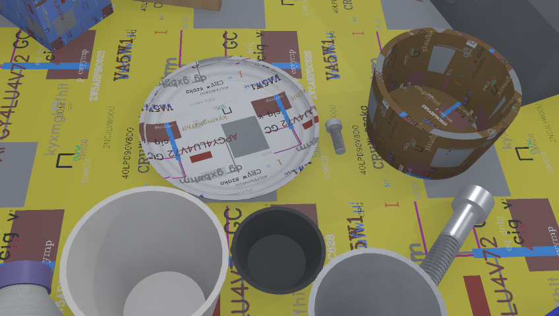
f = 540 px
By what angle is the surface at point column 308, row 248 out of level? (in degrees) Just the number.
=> 70
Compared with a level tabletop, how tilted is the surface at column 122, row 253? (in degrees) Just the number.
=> 82
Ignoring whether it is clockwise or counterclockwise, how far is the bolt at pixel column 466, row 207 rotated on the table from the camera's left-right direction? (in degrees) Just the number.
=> 53
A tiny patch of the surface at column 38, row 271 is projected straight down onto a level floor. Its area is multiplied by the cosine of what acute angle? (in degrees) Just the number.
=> 50
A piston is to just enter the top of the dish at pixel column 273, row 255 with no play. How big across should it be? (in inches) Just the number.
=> 2
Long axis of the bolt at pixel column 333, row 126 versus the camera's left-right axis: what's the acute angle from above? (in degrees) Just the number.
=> 81
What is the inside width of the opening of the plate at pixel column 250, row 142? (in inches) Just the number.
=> 5
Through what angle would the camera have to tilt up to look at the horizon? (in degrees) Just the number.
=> 57
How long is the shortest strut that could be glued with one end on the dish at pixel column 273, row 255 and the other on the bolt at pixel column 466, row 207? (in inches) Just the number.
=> 2
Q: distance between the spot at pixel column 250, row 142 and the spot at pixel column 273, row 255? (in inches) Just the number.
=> 4
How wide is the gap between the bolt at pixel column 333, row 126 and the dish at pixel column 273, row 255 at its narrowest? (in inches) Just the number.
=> 3
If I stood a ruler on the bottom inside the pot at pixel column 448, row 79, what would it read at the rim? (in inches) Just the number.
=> 2
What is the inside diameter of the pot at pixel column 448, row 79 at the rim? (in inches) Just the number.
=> 4
